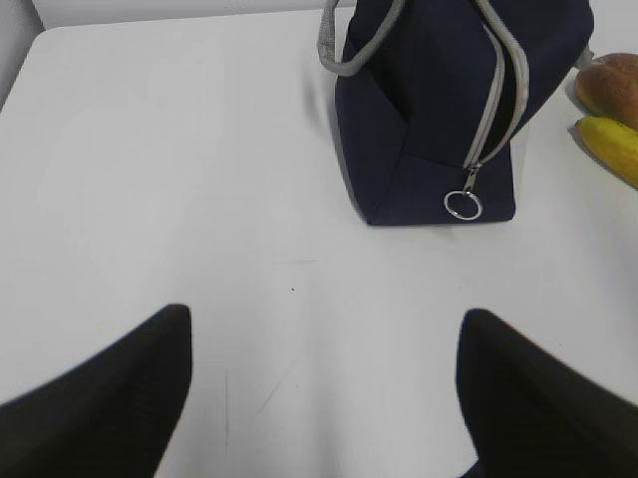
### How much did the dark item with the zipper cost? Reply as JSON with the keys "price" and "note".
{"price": null, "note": "The photo doesn't show what it cost, so I can't tell."}

### In this photo, does the surface at [372, 463] lie less than 80 centimetres from the point the shot was taken from? Reply YES or NO.
YES.

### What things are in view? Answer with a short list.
Navy bag, yellow object, reddish-brown object, white table, dark gripper fingers

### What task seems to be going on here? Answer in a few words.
Possibly packing or unpacking a bag

### Need depth of the bag at [429, 119] from the camera. Report lengths in cm. Answer in a sentence.
The z-distance from the camera to the bag at [429, 119] is 35.4 centimetres.

### What's the depth to the surface at [38, 30]? Report lengths in cm. Tell me briefly.
The surface at [38, 30] sits 71.0 centimetres from the camera.

